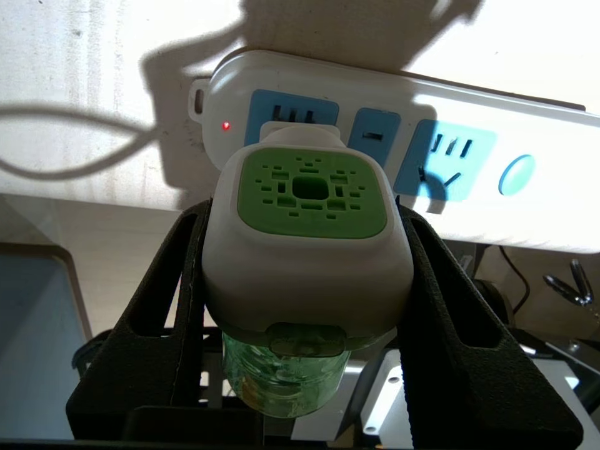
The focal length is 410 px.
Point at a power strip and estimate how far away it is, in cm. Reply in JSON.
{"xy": [493, 160], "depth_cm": 17.1}
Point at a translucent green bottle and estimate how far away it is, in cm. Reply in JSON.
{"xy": [285, 385], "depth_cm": 11.1}
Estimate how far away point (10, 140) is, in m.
0.201
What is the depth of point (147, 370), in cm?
7.0
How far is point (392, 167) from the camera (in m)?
0.174
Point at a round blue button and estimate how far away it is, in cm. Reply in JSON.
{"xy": [518, 172], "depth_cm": 17.4}
